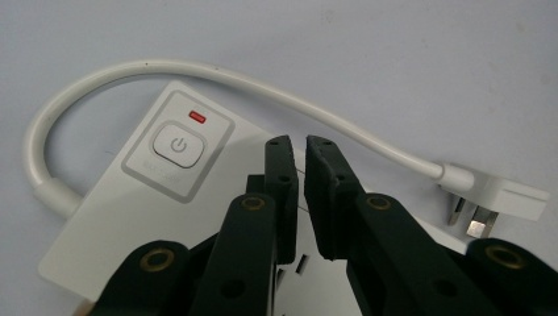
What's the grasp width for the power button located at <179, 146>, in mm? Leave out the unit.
13

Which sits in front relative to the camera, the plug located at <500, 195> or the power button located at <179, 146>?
power button

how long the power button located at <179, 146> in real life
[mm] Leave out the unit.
18

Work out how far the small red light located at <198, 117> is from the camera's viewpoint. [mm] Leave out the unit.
115

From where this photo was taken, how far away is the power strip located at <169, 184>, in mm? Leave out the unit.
106

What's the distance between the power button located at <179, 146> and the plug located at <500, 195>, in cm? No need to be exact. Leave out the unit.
14

